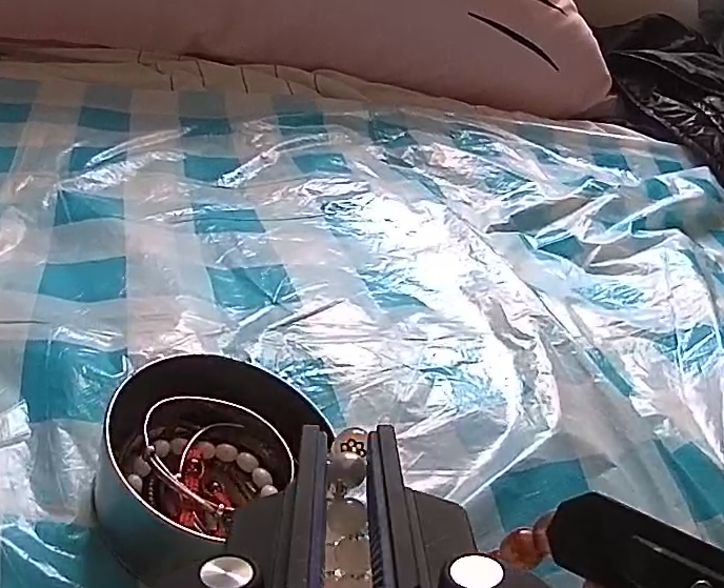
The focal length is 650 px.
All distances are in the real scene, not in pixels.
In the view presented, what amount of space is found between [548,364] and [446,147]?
435 millimetres

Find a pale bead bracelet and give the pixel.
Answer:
(346, 550)

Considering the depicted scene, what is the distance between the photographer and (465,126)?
0.829 m

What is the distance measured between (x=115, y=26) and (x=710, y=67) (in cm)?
101.5

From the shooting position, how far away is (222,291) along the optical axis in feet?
1.365

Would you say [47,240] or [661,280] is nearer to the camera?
[47,240]

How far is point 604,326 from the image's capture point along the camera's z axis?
1.599 feet

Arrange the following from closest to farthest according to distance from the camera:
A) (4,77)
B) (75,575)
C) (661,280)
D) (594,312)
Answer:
(75,575) → (594,312) → (661,280) → (4,77)

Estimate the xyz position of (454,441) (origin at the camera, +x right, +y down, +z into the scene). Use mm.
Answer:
(49, 77, 334)

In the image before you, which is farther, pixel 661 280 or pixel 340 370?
pixel 661 280

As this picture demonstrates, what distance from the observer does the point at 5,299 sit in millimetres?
339

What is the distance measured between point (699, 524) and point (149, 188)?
18.98 inches

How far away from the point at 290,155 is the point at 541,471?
1.460 ft

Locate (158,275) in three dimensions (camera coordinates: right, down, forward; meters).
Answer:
(-0.132, -0.012, 0.408)

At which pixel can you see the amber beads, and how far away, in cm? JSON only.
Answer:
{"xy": [525, 545], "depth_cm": 15.3}

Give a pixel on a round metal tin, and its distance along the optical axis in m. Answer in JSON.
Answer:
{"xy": [131, 524], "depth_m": 0.218}

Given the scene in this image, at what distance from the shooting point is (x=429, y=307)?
44.9 centimetres

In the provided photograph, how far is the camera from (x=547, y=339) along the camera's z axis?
41.2cm

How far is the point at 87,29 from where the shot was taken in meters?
0.736

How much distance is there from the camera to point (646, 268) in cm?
58.2
